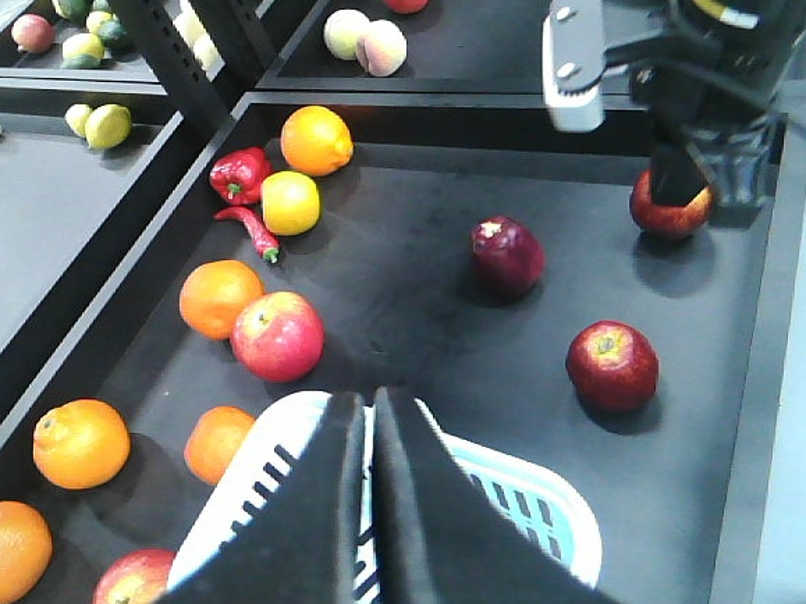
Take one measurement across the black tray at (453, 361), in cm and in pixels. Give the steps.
Real size ≈ 74.5 cm
Opposite edges: (50, 361), (781, 361)
Apparent size = 781 - 50 = 731 px
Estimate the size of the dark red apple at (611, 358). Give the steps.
Real size ≈ 7.7 cm
Opposite edges: (611, 320), (611, 411)
Apparent size = 411 - 320 = 91 px
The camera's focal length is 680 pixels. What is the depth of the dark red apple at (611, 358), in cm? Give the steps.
Distance from the camera = focal length × real size / apparent size = 680 × 7.7 / 91 = 57.5 cm
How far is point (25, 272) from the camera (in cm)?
105.4
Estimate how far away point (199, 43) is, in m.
1.156
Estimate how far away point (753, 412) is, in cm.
50.6
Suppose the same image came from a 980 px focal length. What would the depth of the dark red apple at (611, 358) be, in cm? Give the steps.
Distance from the camera = focal length × real size / apparent size = 980 × 7.7 / 91 = 82.9 cm
